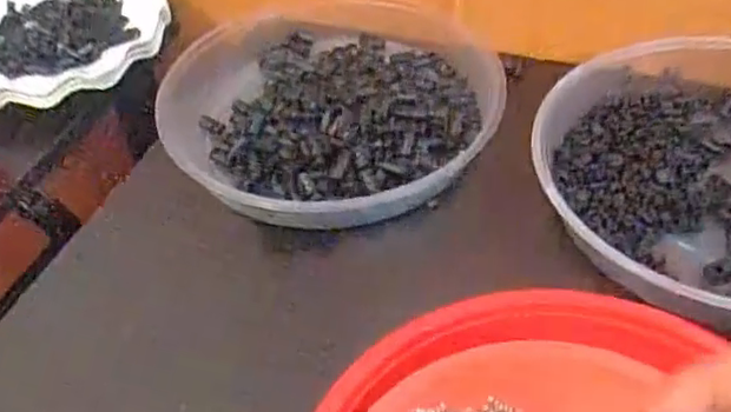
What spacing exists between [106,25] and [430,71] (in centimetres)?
27.8

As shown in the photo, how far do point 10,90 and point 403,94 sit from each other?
295mm

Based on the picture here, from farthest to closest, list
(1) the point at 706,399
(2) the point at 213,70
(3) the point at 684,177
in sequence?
(2) the point at 213,70, (3) the point at 684,177, (1) the point at 706,399

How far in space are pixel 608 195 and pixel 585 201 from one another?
0.02 meters

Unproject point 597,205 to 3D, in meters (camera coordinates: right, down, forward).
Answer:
(0.138, 0.000, 0.450)

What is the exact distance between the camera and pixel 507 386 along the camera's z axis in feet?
1.20

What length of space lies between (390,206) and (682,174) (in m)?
0.18

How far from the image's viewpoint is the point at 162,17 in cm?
60.3

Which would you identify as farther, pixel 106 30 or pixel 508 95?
pixel 106 30

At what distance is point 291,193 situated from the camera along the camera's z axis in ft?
1.52

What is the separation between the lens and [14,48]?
1.968 ft

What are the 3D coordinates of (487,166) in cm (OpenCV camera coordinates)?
(8.0, -2.6, 49.1)

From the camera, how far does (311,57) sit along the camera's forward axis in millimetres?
596

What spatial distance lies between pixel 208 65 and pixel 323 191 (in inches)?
6.89

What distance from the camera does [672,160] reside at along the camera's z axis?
1.569ft

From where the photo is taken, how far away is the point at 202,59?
1.870ft

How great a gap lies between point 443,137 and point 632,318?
18.2 cm

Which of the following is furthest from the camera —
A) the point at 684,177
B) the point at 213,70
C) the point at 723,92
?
the point at 213,70

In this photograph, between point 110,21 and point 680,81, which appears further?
point 110,21

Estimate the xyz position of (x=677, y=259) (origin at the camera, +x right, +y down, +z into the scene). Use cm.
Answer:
(17.4, 3.0, 42.4)

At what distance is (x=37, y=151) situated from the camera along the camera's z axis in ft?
1.81

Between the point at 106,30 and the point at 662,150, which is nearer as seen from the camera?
the point at 662,150

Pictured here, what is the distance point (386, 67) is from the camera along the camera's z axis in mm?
567
